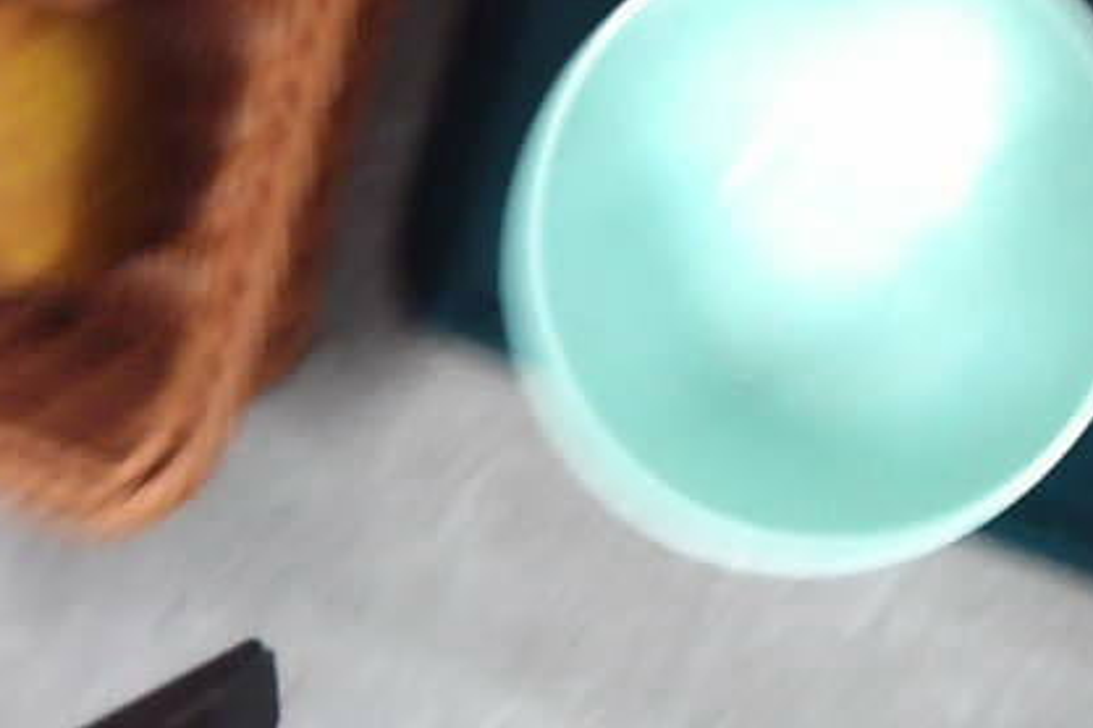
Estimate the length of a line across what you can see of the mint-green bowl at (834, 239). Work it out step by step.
True span ≈ 12.0 cm
Edge pixels: (609, 18), (1055, 464)
Apparent span = sqrt((1055 - 609)^2 + (464 - 18)^2) = 631 px
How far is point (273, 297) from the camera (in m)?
0.261
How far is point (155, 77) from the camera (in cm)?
30.1
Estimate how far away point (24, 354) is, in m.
0.305
